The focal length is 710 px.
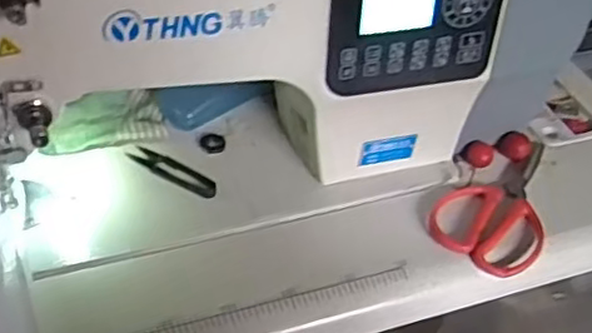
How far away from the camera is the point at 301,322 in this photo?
1.888ft

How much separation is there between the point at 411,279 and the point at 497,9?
235 mm

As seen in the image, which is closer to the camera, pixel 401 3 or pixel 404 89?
pixel 401 3

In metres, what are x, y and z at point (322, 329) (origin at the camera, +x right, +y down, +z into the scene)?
(0.022, 0.136, 0.582)

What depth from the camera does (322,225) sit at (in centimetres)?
60.9

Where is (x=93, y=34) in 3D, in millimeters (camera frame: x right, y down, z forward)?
(-140, -90, 502)

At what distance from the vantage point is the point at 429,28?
0.58 m

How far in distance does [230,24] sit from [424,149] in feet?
0.84

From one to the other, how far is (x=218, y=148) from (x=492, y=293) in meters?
0.29

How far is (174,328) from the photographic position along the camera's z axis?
54.6 cm

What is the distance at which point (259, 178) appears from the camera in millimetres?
679

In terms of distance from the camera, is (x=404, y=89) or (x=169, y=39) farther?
(x=404, y=89)

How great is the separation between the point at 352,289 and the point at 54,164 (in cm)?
30.1

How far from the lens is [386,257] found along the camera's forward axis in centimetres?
61.5

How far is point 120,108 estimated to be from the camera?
28.39 inches

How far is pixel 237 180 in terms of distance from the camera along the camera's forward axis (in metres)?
0.67

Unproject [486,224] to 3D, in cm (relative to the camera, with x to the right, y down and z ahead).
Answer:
(17.5, 5.4, 65.4)

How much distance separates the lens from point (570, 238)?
0.66 meters

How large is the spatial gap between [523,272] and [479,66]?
188mm

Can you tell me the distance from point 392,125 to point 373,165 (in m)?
0.04
